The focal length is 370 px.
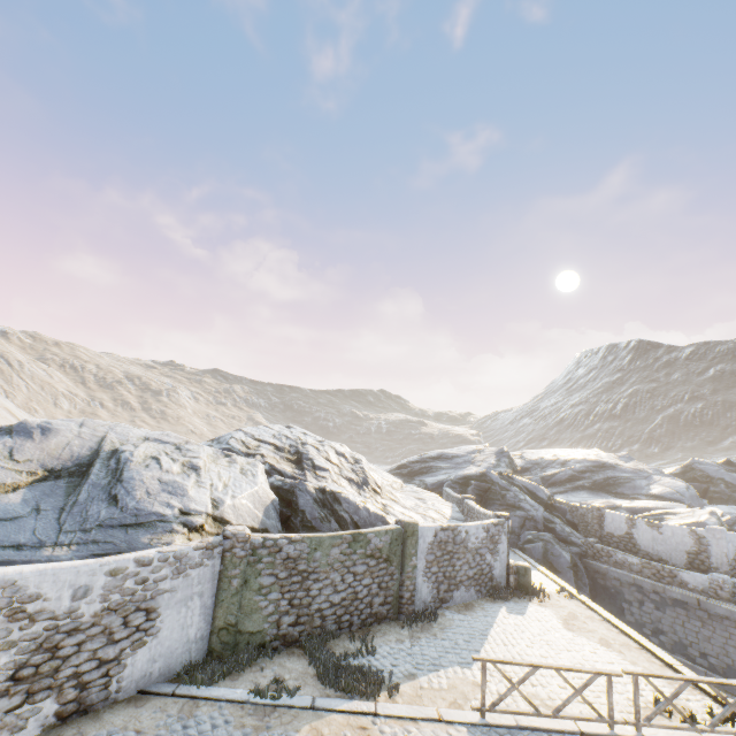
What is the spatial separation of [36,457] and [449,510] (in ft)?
66.3

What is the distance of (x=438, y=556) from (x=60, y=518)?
1222 cm

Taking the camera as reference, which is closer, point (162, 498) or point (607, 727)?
point (607, 727)

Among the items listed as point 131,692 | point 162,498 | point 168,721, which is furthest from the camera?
point 162,498

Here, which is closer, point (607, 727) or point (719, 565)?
point (607, 727)

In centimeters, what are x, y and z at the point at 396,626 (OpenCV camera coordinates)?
(95, 866, 1234)

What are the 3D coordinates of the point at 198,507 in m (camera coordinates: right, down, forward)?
(-5.12, 4.22, 11.12)

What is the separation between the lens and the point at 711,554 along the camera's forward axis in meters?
18.4

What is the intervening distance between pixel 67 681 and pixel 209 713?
290 centimetres

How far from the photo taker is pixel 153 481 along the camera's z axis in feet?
37.7

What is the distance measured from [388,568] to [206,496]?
6630mm

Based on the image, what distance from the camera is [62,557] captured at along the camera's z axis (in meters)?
8.55

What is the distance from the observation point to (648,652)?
1198 cm

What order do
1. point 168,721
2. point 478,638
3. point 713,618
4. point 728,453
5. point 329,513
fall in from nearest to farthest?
point 168,721 → point 478,638 → point 329,513 → point 713,618 → point 728,453

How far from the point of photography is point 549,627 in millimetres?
13188

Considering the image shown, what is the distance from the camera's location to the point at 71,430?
13.5 m

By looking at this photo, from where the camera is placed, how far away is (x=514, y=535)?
24.0m

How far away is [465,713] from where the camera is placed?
331 inches

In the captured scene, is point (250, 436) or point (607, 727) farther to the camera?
point (250, 436)

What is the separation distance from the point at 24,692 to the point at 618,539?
27.0 metres

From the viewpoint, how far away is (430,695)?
9.01 metres

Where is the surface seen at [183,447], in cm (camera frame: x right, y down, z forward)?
(-739, 320, 1473)

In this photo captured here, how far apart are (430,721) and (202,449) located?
11.9 m
